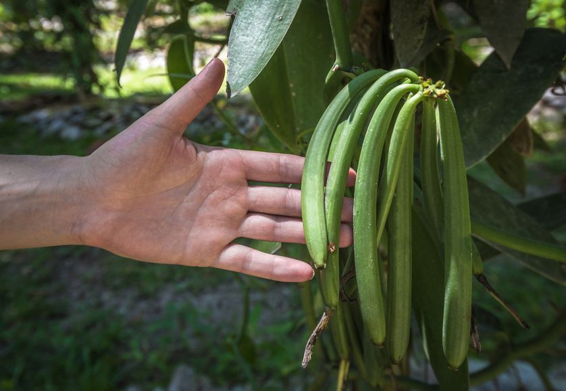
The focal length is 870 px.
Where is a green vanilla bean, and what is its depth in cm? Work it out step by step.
Position in the image: (455, 240)
Edges: (447, 96), (457, 367)
Span in the image = √((457 − 447)² + (367 − 96)²) = 271 px
Physical span ≈ 17.0 cm
Depth = focal length × physical span ÷ span in the image = 870 × 17.0 ÷ 271 = 54.6 cm
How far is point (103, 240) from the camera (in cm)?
68.8
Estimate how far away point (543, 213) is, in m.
0.78
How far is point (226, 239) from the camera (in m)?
0.67
